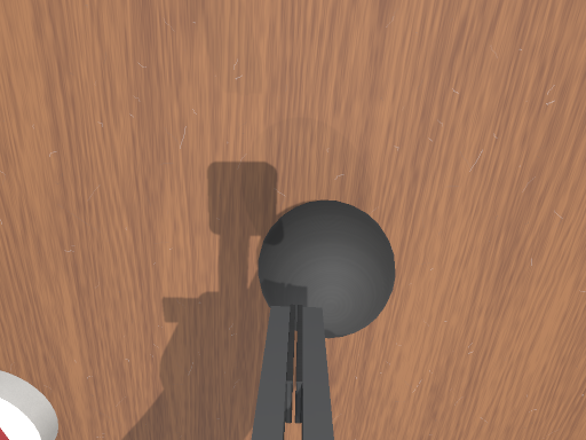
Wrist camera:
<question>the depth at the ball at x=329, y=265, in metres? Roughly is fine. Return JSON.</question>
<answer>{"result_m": 0.14}</answer>
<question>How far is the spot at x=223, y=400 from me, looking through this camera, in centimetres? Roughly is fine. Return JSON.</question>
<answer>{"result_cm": 25}</answer>
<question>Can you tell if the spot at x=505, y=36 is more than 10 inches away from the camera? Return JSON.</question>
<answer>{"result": false}</answer>
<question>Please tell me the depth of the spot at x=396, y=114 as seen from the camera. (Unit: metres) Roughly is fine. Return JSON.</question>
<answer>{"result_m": 0.18}</answer>
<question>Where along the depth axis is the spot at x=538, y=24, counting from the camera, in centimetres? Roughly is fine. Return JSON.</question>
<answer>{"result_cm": 16}</answer>
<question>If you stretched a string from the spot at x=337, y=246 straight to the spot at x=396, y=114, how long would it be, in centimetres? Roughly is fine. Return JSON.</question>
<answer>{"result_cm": 8}</answer>
